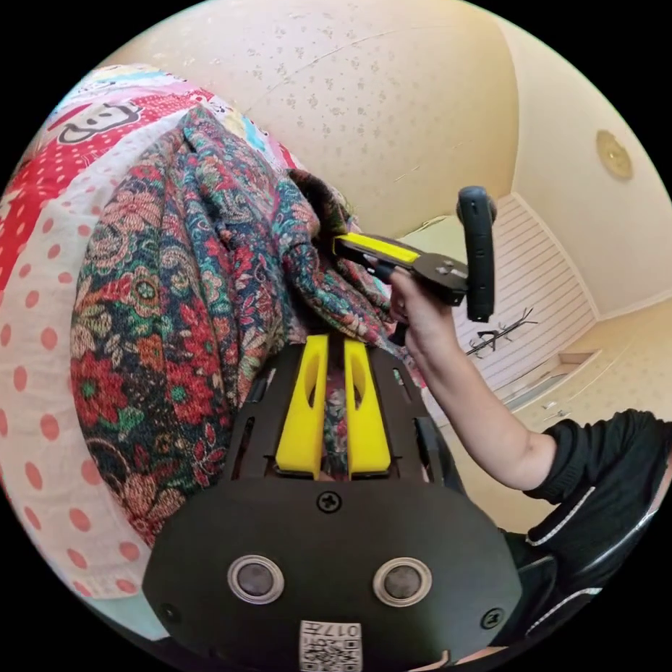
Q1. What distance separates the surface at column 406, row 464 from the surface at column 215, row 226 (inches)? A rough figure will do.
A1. 7 inches or so.

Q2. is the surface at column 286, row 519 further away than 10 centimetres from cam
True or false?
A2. False.

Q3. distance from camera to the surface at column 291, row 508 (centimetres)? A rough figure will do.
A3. I'd estimate 4 centimetres.

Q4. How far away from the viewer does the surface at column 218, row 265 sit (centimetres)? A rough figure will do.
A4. Somewhere near 12 centimetres.

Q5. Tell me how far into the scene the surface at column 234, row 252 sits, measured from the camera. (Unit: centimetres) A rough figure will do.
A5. Around 13 centimetres.

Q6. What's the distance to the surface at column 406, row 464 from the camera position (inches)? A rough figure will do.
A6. Roughly 2 inches from the viewpoint.

